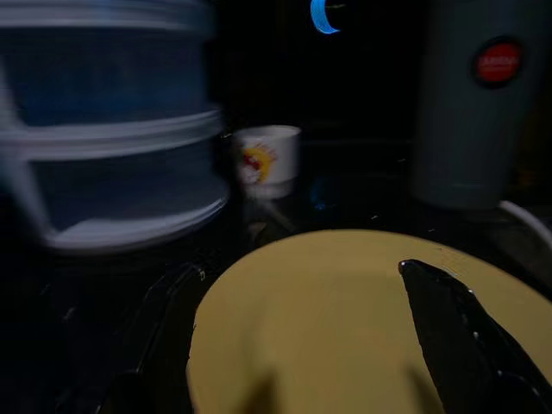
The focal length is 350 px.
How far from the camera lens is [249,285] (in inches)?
9.86

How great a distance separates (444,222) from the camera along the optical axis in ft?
1.29

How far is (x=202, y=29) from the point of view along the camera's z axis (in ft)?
1.13

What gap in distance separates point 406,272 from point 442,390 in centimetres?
3.4

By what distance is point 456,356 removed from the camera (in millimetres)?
76

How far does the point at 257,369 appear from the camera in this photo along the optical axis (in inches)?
7.51

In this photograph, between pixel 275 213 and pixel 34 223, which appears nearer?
pixel 34 223

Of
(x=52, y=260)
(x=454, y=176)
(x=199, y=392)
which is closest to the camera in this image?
(x=199, y=392)

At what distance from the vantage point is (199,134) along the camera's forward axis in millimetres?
342

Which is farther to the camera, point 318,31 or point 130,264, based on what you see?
point 318,31

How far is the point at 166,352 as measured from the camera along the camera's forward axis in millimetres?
75

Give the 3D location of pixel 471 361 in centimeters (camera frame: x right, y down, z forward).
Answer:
(3.9, 3.2, 7.1)

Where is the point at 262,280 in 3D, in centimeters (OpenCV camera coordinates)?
(-1.2, 5.5, 25.9)

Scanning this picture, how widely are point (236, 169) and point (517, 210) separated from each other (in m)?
0.34

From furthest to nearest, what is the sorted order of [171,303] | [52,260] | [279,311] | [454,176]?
1. [454,176]
2. [52,260]
3. [279,311]
4. [171,303]

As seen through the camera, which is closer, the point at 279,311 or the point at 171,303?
the point at 171,303

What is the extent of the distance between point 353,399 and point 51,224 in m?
0.29

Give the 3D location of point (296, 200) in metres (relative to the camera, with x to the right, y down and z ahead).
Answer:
(0.021, -0.007, 0.429)

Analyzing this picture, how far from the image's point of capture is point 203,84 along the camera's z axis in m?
0.43

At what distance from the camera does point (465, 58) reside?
1.129 feet

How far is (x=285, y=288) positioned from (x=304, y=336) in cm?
4.4

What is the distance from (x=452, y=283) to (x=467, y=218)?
0.37 metres

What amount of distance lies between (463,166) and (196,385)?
356mm
